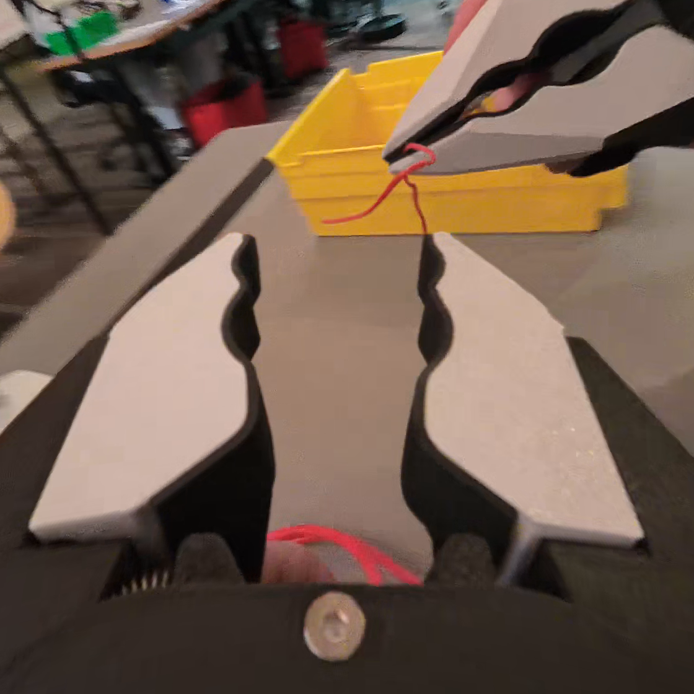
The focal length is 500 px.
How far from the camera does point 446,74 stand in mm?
142

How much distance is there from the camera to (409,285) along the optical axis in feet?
1.40

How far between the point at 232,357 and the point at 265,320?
1.207 feet

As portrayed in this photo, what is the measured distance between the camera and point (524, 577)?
69mm

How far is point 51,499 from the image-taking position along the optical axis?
0.07 metres

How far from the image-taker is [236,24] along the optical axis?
114.22 inches

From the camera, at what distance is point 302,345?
41.6 cm

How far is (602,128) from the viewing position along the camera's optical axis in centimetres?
14.4

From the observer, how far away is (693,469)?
2.82 inches

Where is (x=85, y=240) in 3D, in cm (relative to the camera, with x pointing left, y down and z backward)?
(131.3, -56.0, -240.8)

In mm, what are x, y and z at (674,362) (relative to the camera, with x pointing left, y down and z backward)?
(-200, 5, -314)

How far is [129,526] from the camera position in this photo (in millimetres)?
65

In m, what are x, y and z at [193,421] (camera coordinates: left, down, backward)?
(0.023, 0.010, -0.077)

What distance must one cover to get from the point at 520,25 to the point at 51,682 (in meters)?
0.17
